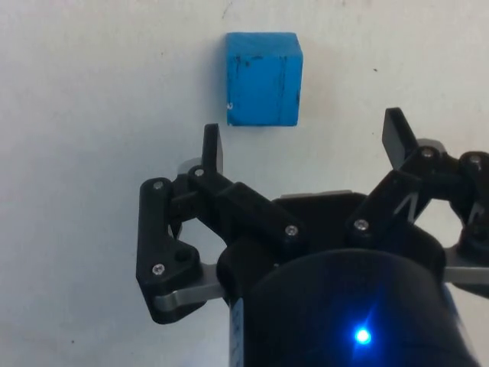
So how far away from us is the blue cube in this picture?
Answer: 30.1 cm.
Measure the width of the blue cube from the image.
Answer: 4.8 cm.
